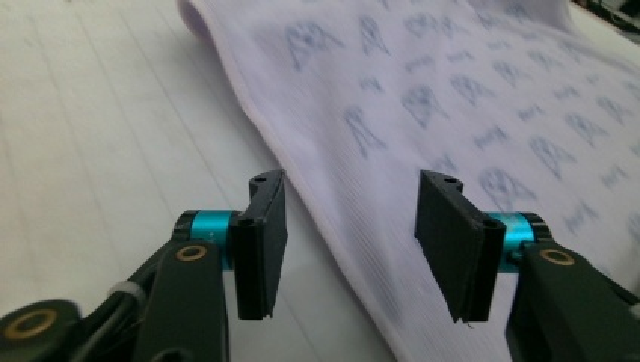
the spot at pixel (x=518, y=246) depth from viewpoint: 3.0 inches
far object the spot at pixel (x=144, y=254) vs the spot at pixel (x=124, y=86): the spot at pixel (x=124, y=86)
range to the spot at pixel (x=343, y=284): 4.5 inches
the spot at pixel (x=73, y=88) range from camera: 5.5 inches
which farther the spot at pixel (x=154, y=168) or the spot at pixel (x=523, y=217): the spot at pixel (x=154, y=168)
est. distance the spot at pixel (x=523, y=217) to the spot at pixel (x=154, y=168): 4.9 inches
